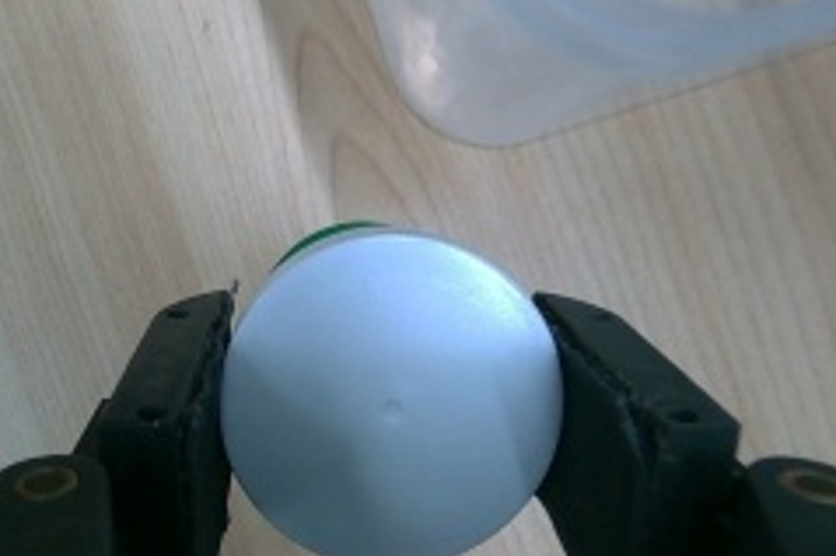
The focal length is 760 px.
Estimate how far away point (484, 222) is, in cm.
20.0
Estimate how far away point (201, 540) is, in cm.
7.7
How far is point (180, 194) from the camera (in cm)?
19.7
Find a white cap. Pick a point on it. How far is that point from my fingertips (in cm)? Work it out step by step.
Where the fingertips would meet: pixel (373, 348), depth ≈ 11.2 cm
White cap: pixel (393, 372), depth ≈ 8.5 cm
Forward = object depth - fingertip depth = 8.5 - 11.2 = -2.7 cm
Right of the fingertips ≈ 0.0 cm
Down from the fingertips ≈ 0.1 cm
Straight-line distance = sqrt(forward^2 + right^2 + down^2) = sqrt((-2.7)^2 + 0.0^2 + 0.1^2) = 2.7 cm
